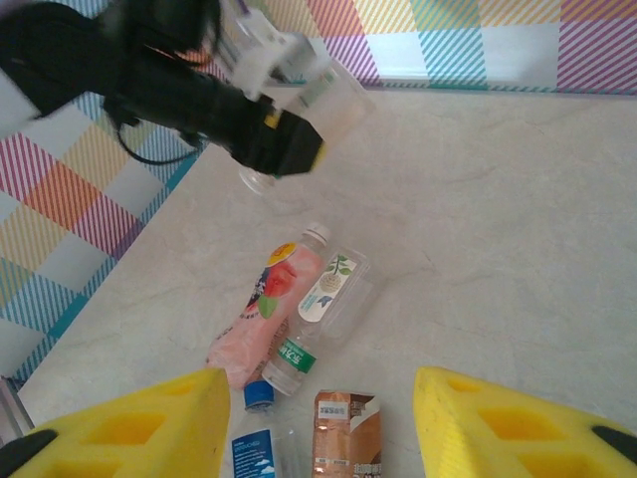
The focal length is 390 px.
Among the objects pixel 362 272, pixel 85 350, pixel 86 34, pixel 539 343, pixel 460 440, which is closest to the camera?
pixel 460 440

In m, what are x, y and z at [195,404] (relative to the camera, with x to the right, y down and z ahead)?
(-0.022, 0.030, 0.072)

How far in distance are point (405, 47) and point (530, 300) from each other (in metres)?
0.401

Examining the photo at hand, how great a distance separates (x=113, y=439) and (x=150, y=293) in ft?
1.934

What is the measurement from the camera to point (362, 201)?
522mm

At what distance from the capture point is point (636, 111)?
1.380ft

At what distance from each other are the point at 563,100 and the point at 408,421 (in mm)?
414

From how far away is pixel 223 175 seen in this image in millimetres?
695

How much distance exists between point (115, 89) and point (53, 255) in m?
0.511

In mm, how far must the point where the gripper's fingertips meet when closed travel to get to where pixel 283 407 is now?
354

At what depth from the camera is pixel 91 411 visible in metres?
0.070

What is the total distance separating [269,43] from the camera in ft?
1.156

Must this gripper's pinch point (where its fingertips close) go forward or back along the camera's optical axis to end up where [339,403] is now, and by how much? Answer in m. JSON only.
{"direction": "forward", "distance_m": 0.239}

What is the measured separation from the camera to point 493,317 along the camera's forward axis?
0.374 m

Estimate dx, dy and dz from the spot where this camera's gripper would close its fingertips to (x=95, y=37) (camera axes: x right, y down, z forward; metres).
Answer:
(-0.152, -0.175, 0.174)

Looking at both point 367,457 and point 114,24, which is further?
point 367,457

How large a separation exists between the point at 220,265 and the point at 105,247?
1.005ft

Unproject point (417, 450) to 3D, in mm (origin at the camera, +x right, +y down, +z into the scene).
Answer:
(92, 186, 344)

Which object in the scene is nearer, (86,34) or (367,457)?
(86,34)

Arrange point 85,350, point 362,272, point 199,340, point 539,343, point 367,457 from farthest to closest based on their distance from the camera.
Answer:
1. point 85,350
2. point 199,340
3. point 362,272
4. point 539,343
5. point 367,457

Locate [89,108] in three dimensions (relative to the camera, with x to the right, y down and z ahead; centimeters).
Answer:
(-37.9, -22.3, 65.4)

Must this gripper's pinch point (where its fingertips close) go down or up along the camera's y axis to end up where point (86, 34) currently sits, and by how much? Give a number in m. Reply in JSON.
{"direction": "up", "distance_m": 0.175}

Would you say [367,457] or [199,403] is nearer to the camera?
[199,403]

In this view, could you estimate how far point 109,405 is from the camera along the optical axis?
0.071 m

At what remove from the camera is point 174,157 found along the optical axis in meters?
0.799

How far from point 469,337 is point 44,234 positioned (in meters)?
0.675

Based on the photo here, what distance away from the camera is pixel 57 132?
2.064ft
